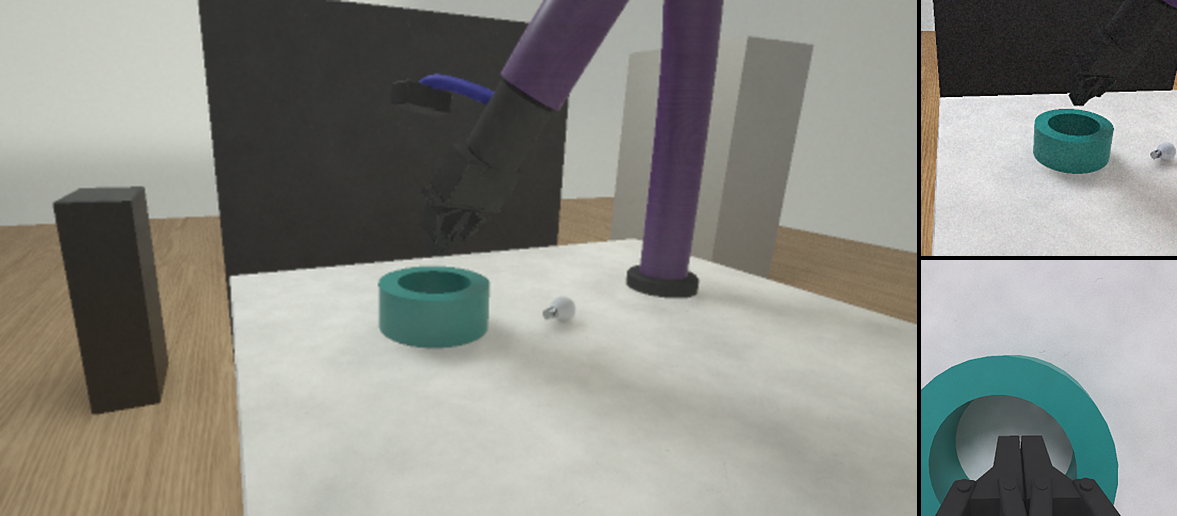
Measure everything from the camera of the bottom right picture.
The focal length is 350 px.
> from the fingertips, is the roll of tape @ (x=966, y=381) under 6 cm away
True or false?
True
